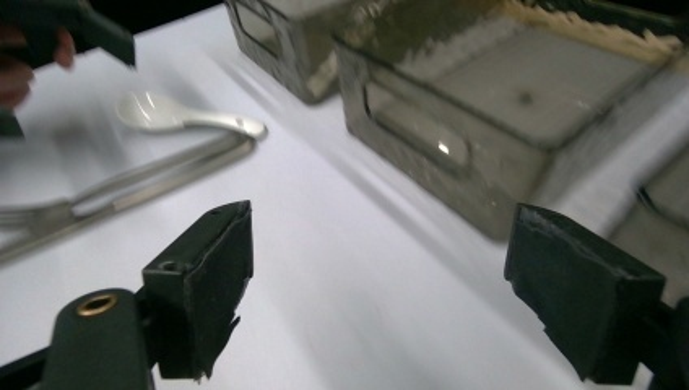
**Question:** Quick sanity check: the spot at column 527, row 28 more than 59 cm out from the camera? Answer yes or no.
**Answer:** no

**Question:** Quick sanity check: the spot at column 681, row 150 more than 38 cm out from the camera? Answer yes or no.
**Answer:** no

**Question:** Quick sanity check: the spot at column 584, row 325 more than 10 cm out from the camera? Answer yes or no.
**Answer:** no

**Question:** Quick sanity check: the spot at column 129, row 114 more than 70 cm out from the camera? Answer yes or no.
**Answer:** no

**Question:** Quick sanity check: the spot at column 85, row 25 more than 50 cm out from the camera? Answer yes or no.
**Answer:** no

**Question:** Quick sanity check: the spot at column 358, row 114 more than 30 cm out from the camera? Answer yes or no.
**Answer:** no

